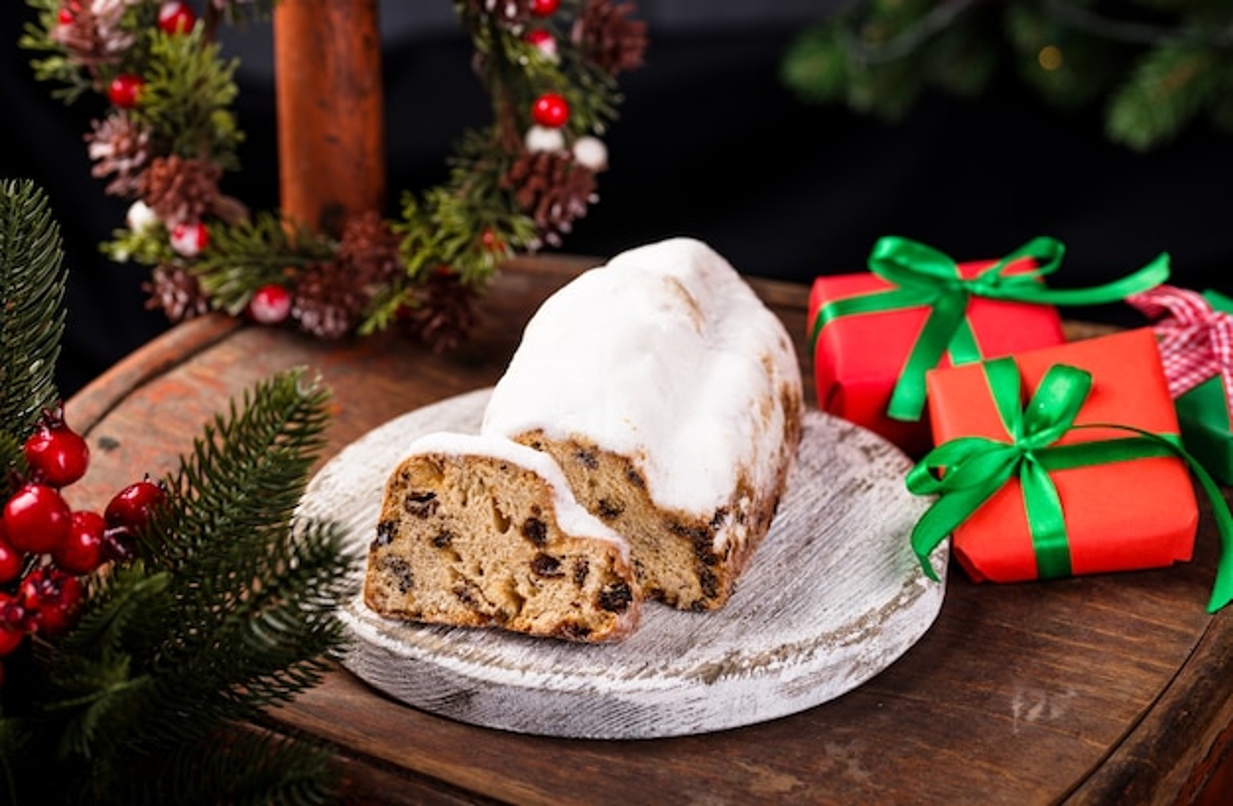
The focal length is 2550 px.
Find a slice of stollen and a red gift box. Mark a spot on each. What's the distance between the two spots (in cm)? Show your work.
Slice of stollen: at (497, 546), depth ≈ 89.4 cm
Red gift box: at (1090, 491), depth ≈ 97.0 cm
Gap across the image ≈ 22.2 cm
Depth gap = 97.0 - 89.4 = 7.6 cm
Distance = sqrt(gap across the image^2 + depth gap^2) = sqrt(22.2^2 + 7.6^2) = 23.5 cm
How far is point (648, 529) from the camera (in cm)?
91.7
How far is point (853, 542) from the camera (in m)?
0.964
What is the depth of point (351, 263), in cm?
116.6
